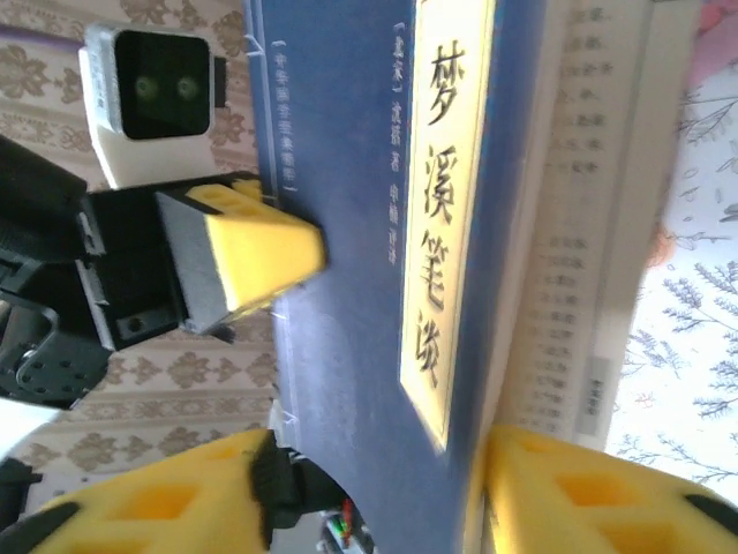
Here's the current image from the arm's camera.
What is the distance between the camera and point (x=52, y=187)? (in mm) about 215 millimetres
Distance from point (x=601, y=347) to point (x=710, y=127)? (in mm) about 244 millimetres
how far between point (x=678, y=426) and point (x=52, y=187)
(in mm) about 362 millimetres
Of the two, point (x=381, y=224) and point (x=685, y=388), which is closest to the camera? point (x=381, y=224)
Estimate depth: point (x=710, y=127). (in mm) about 261 millimetres
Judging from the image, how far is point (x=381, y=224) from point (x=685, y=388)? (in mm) about 240 millimetres
